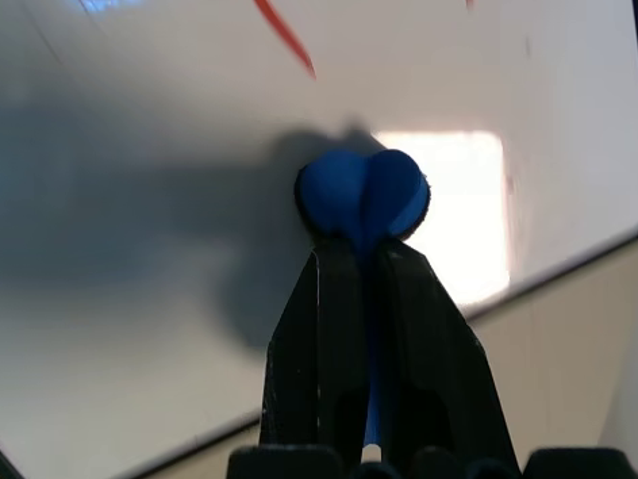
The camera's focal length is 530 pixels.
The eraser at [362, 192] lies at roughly 13 centimeters from the camera.
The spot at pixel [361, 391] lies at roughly 8 centimeters from the camera.
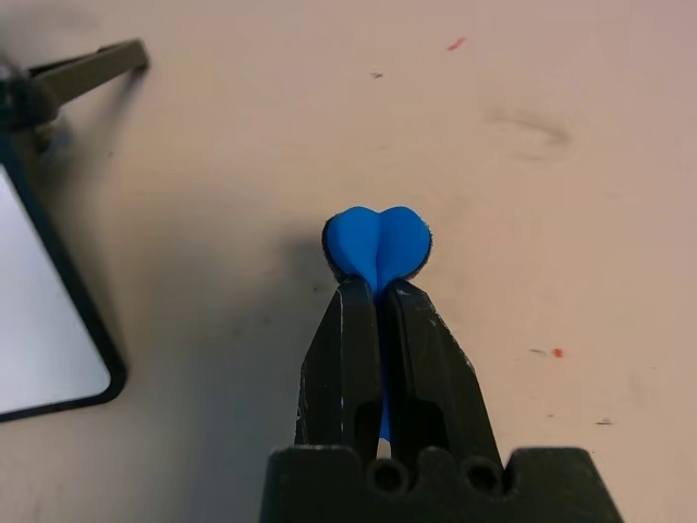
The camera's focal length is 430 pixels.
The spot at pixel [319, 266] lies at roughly 17 centimeters from the camera.
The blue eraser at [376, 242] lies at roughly 12 centimeters from the camera.
